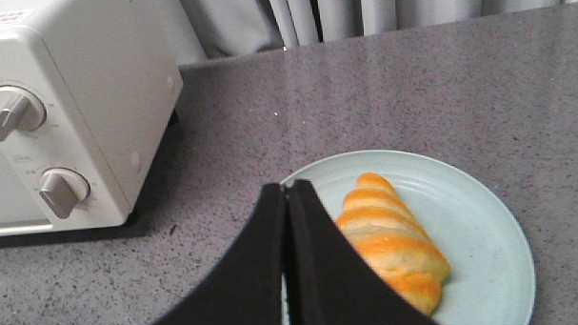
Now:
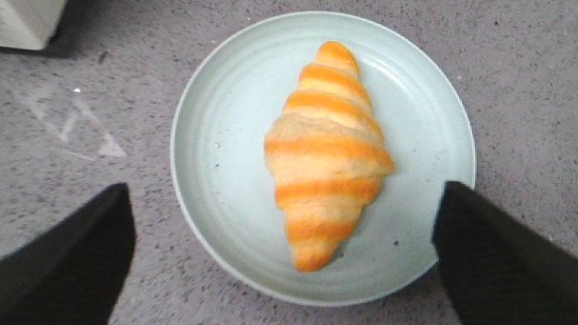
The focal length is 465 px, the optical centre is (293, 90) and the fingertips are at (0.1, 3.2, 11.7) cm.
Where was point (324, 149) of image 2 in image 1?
[371, 249]
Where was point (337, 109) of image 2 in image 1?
[377, 215]
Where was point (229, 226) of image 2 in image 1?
out of view
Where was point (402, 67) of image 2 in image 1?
[437, 185]
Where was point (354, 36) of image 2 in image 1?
[386, 168]
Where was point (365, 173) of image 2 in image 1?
[417, 267]
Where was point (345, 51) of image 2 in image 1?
[379, 178]
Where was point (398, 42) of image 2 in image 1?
[425, 162]
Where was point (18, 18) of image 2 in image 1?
[107, 192]
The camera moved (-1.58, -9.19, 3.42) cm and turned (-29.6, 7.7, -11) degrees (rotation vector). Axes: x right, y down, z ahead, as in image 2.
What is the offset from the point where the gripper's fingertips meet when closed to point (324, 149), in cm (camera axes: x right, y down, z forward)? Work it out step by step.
Match in image 1: (371, 249)
Lens distortion: small
With the camera's turn undone = (371, 249) rotated by (29.6, -7.7, 11) degrees = (298, 8)
Disparity in y = 8 - 149 = -141 px
Pixels from centre = 8 - 90 = -82 px
Depth = (focal length * move down - pixels from centre * move ahead) / disparity = (465 * (-9.19) - (-82) * 3.42) / (-141) = (-4273.35 - (-280.44)) / (-141) = -3992.91 / (-141) = 28.3 cm
Right of the camera = (x - centre x) * depth / focal length = (324 - 293) * 28.3 / 465 = 1.9 cm
Down from the camera = (y - centre y) * depth / focal length = (149 - 90) * 28.3 / 465 = 3.6 cm
From the fingertips = (right, down, depth) - fingertips = (1.9, 3.6, 28.3) - (0.1, 3.2, 11.7) = (1.8, 0.4, 16.6) cm
Would closing now pinch that exact spot? no
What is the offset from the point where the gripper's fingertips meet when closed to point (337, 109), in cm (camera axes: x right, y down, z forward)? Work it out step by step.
Match in image 1: (377, 215)
Lens distortion: small
With the camera's turn undone = (377, 215) rotated by (29.6, -7.7, 11) degrees = (311, -22)
Disparity in y = -22 - 109 = -131 px
Pixels from centre = -22 - 90 = -112 px
Depth = (focal length * move down - pixels from centre * move ahead) / disparity = (465 * (-9.19) - (-112) * 3.42) / (-131) = (-4273.35 - (-383.04)) / (-131) = -3890.31 / (-131) = 29.7 cm
Right of the camera = (x - centre x) * depth / focal length = (337 - 293) * 29.7 / 465 = 2.8 cm
Down from the camera = (y - centre y) * depth / focal length = (109 - 90) * 29.7 / 465 = 1.2 cm
From the fingertips = (right, down, depth) - fingertips = (2.8, 1.2, 29.7) - (0.1, 3.2, 11.7) = (2.7, -2.0, 18.0) cm
Would closing now pinch that exact spot? no
